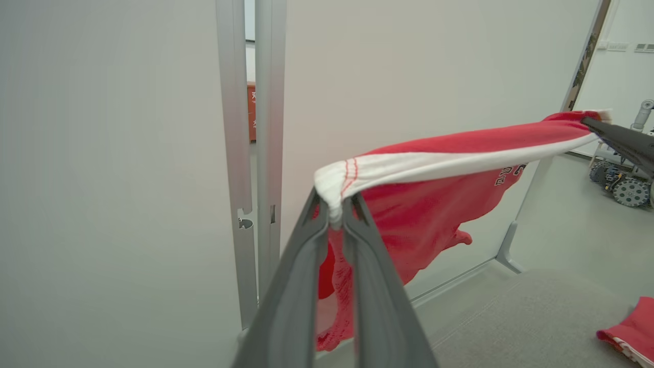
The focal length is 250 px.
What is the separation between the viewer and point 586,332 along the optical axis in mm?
406

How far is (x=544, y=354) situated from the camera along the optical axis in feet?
1.179

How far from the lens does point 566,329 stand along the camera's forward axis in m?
0.404

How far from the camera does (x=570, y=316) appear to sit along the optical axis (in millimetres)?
430

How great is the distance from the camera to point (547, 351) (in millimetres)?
363

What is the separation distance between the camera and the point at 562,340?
1.257 ft
